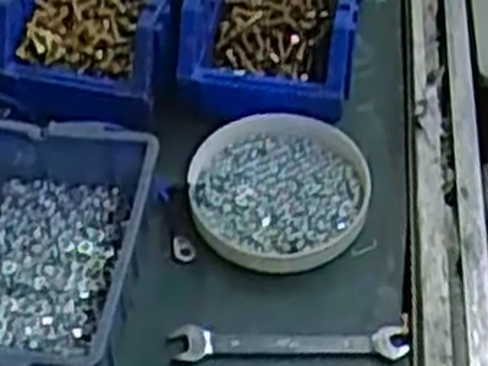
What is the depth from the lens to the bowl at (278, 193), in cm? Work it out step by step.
Edge pixels: (187, 188), (371, 188)
Real span across the view ≈ 10.8 cm
Span in pixels = 371 − 187 = 184 px
Focal length ≈ 1040 px
Depth = focal length × real span / span in pixels = 1040 × 10.8 / 184 = 61.0 cm
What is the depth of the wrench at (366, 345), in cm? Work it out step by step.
Edge pixels: (167, 340), (410, 340)
Real span across the view ≈ 12.9 cm
Span in pixels = 410 − 167 = 243 px
Depth = focal length × real span / span in pixels = 1040 × 12.9 / 243 = 55.2 cm
